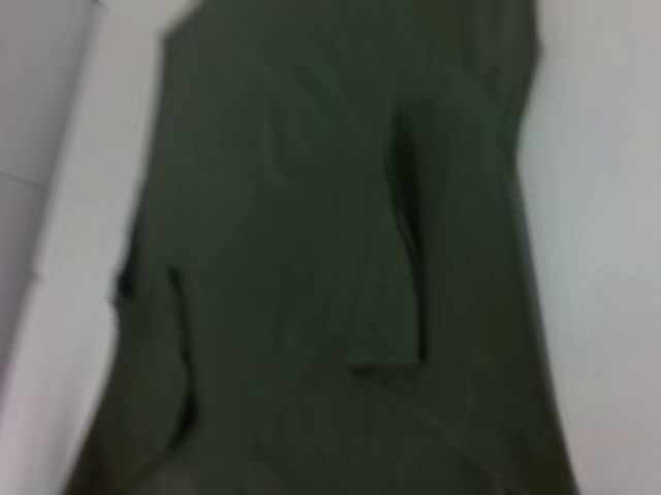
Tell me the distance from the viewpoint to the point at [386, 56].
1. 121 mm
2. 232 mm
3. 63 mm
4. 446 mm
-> 4
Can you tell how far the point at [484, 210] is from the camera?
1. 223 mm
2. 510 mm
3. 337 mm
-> 3
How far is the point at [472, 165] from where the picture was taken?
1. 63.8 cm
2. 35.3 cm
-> 2
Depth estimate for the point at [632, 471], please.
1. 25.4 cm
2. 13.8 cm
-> 1
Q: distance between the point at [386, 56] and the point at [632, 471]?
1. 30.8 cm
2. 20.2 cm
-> 1
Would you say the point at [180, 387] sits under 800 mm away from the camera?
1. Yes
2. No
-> 1
